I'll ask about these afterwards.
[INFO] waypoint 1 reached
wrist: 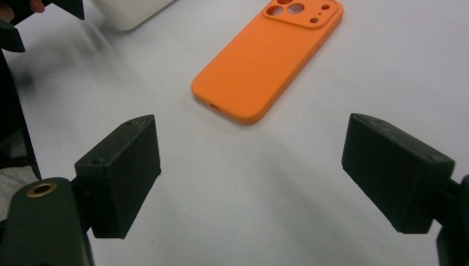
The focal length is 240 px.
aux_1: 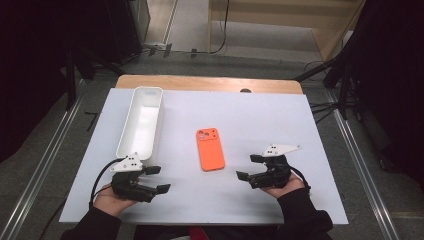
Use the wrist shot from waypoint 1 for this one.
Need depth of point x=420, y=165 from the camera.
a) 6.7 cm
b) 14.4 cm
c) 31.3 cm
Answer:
a
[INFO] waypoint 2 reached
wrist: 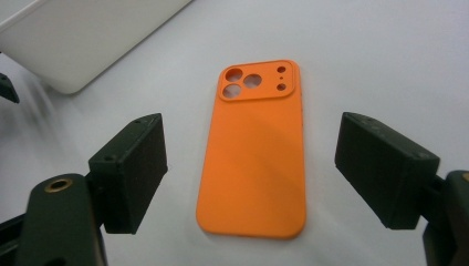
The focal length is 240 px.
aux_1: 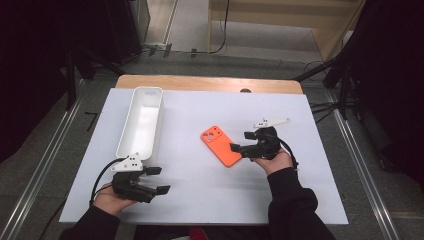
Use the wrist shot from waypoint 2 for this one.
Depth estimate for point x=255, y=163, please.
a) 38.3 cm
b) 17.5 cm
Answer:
b
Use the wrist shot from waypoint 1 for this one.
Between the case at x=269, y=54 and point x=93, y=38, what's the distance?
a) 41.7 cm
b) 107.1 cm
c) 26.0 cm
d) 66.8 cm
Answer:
c
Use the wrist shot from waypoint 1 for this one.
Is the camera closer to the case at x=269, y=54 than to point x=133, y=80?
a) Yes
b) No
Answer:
a
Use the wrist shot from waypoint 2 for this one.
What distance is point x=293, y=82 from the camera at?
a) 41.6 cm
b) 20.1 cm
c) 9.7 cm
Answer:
b
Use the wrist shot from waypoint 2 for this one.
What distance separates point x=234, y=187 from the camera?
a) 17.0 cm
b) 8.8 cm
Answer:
a
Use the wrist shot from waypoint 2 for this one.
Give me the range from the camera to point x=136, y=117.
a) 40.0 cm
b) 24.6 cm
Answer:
b
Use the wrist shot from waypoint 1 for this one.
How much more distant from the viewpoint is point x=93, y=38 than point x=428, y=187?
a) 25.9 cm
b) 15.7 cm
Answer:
a
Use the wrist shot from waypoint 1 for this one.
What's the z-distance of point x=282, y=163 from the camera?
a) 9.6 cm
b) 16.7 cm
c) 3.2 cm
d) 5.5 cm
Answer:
b
